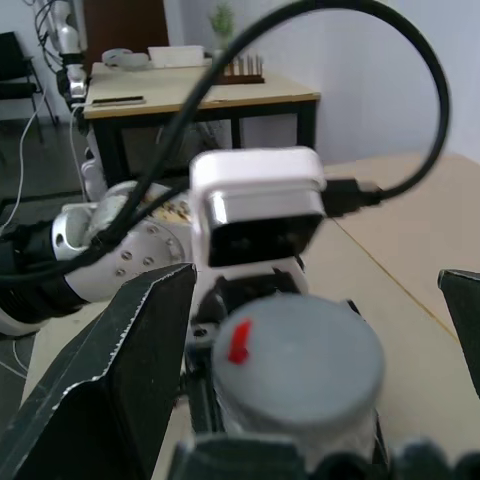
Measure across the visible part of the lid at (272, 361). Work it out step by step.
Physical size ≈ 4.9 cm
Edge pixels: (213, 361), (383, 361)
Size in the image = 383 − 213 = 170 px
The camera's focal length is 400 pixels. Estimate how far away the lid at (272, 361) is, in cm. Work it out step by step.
Depth = focal length × physical size / size in the image = 400 × 4.9 / 170 = 11.5 cm
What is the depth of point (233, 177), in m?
0.136
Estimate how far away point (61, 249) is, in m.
0.233
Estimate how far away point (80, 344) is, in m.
0.063
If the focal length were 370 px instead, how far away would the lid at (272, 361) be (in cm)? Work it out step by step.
Depth = focal length × physical size / size in the image = 370 × 4.9 / 170 = 10.7 cm
